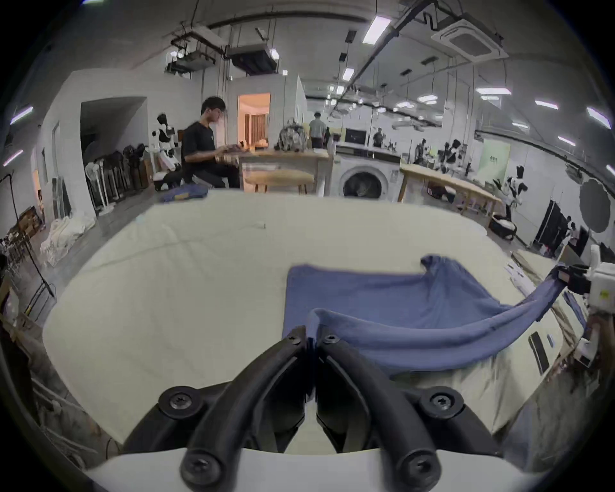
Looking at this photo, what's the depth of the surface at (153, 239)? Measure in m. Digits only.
0.502
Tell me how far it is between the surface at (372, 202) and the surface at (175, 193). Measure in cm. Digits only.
112.5
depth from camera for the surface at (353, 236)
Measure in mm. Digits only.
643
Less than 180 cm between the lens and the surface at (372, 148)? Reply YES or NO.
YES
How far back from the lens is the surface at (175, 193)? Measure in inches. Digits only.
32.0
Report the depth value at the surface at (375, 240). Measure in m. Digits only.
0.634
